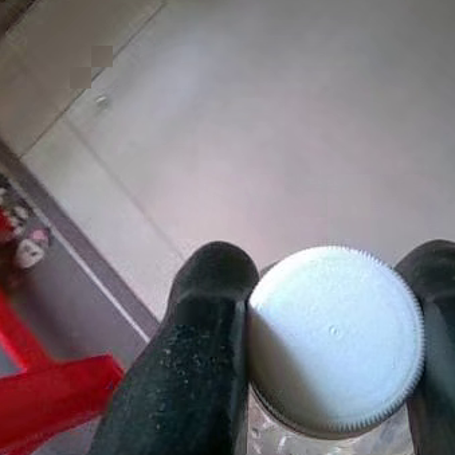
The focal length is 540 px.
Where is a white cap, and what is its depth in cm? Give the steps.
Location: (336, 333)
Endpoints: (336, 247), (336, 436)
Size in pixels = 436 − 247 = 189 px
Actual size ≈ 2.7 cm
Distance = focal length × actual size ÷ size in pixels = 540 × 2.7 ÷ 189 = 7.7 cm
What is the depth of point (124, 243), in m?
0.75
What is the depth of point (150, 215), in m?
0.74
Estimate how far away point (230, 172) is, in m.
0.71
